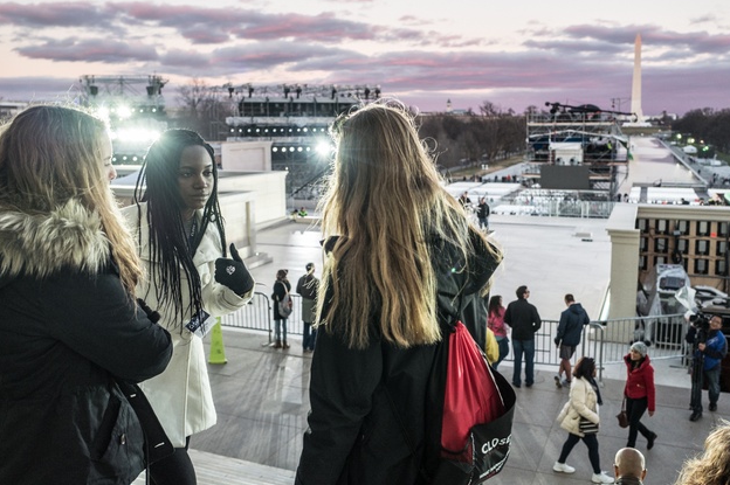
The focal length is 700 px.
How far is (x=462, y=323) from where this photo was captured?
264 centimetres

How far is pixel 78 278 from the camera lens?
2250 mm

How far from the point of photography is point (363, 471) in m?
2.47

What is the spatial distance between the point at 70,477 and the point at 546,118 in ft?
262

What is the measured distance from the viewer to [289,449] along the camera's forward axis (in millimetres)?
7814

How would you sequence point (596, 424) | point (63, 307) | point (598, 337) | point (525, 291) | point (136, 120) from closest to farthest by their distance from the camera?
point (63, 307) → point (596, 424) → point (525, 291) → point (598, 337) → point (136, 120)

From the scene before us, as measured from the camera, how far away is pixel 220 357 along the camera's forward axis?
11.2m

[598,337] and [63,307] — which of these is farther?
[598,337]

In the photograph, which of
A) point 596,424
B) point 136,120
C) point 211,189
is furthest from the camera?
point 136,120

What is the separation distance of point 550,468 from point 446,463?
5393mm

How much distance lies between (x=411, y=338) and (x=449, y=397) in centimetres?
25

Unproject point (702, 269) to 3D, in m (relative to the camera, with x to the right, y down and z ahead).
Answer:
(8.42, 0.67, 17.35)

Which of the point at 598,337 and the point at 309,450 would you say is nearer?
the point at 309,450

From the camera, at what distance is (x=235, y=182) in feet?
90.0

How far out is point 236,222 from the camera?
22831 millimetres

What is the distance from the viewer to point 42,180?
7.87 feet

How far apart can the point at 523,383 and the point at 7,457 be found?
872 centimetres

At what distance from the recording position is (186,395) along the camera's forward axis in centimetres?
321

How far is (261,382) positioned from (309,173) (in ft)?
203

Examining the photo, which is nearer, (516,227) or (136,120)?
(516,227)

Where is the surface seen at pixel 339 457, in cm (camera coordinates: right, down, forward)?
(-9, 74, 242)

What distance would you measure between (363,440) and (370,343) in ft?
1.19

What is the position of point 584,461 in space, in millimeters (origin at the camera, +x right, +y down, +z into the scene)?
(2345, 2339, 7451)
